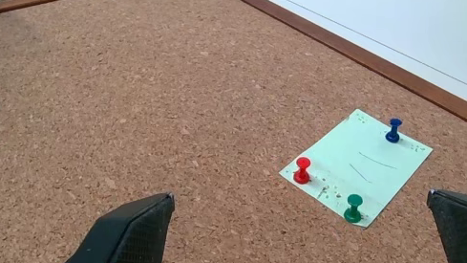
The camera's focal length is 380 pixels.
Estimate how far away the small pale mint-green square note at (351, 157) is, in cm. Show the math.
Actual size ≈ 5.1 cm
Edge pixels: (324, 135), (395, 195)
Size in the image = √((395 − 324)² + (195 − 135)²) = 93 px
Depth = focal length × actual size / size in the image = 380 × 5.1 / 93 = 20.8 cm
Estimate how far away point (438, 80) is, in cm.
27.0
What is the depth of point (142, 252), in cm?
7.7
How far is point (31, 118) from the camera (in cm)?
20.5
